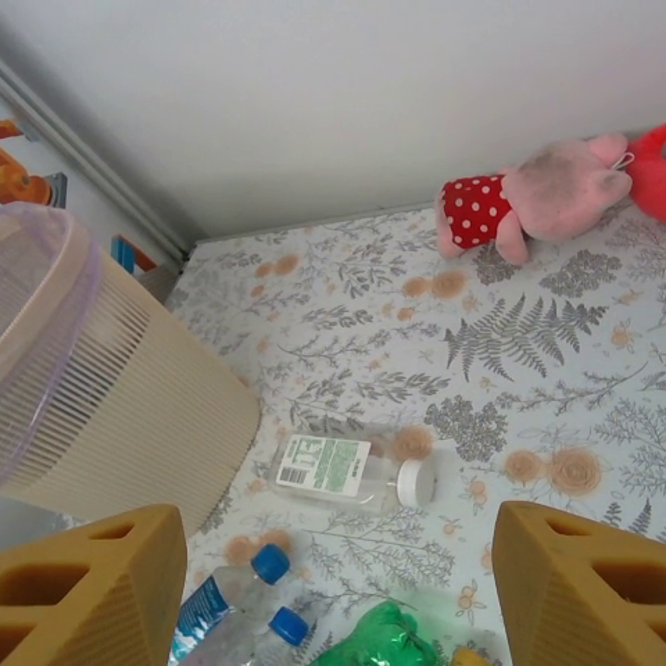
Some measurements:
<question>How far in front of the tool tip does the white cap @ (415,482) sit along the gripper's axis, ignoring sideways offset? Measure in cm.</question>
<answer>28.7 cm more.</answer>
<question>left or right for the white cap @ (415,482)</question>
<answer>right</answer>
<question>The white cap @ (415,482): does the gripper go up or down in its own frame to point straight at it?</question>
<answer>Move down.</answer>
